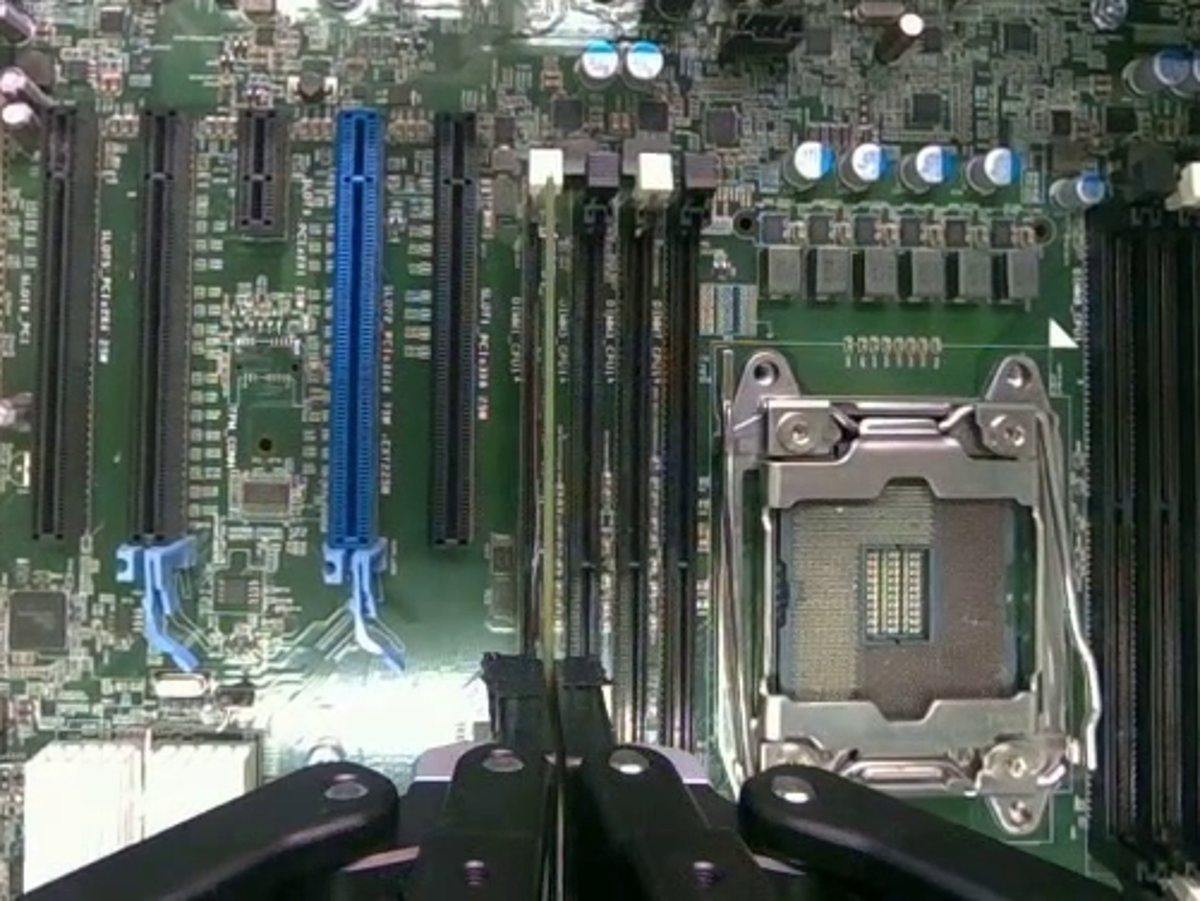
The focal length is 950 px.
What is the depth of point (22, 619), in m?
0.197
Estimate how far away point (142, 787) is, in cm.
19.0
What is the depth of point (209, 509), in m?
0.200
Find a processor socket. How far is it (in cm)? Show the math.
Pixel: (899, 581)
Endpoints: (719, 587), (1075, 597)
Size in pixels = √((1075 - 719)² + (597 - 587)²) = 356 px
Physical size ≈ 7.8 cm
Depth = focal length × physical size / size in pixels = 950 × 7.8 / 356 = 20.8 cm
